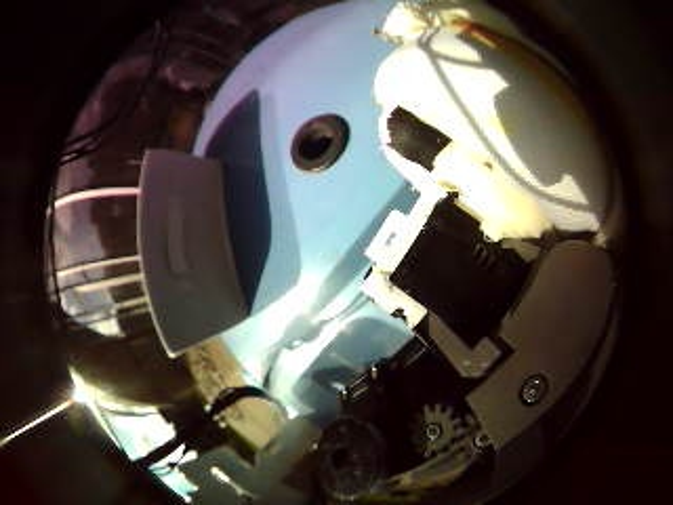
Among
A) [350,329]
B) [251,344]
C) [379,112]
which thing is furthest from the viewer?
[251,344]

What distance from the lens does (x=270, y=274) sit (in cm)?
22.0

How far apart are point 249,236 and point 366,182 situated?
0.634 ft

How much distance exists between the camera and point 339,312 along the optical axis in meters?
0.17

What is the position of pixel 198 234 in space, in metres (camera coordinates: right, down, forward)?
(-0.221, -0.023, 0.209)

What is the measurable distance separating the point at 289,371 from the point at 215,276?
21.5cm

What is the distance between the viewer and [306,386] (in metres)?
0.23

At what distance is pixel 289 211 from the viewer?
18.9 centimetres

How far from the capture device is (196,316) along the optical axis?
18.1 cm

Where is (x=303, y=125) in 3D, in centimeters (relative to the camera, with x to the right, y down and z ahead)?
(-3.6, -14.6, 15.7)

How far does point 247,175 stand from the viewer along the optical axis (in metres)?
0.22

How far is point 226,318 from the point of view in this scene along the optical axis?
0.22 metres

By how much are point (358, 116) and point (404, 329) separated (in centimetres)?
22.5

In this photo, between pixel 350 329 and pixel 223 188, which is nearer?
pixel 350 329

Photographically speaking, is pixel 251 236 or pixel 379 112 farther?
pixel 251 236

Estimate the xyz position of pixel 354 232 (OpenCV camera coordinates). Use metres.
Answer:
(0.020, -0.016, 0.155)

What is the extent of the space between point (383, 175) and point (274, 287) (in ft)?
0.66

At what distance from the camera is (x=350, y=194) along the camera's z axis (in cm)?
15.2

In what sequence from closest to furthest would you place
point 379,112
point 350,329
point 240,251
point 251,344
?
1. point 379,112
2. point 350,329
3. point 240,251
4. point 251,344

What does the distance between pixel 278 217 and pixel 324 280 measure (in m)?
0.10

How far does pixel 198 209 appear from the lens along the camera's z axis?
8.35 inches

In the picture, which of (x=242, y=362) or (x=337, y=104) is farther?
(x=242, y=362)
